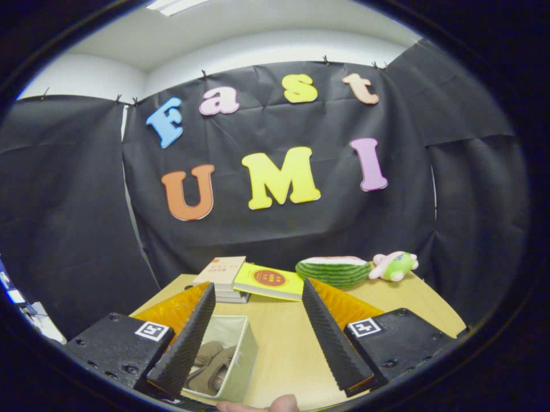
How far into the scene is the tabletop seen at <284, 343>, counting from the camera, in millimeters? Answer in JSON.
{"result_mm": 367}
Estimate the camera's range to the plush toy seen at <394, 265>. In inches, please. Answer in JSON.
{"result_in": 22.1}
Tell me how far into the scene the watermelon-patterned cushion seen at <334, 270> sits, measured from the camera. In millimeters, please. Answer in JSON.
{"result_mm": 623}
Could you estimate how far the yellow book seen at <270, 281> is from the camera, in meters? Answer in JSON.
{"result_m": 0.628}
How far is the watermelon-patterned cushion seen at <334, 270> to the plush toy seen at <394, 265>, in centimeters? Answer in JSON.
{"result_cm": 23.9}
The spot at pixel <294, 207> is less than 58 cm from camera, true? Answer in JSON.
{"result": false}
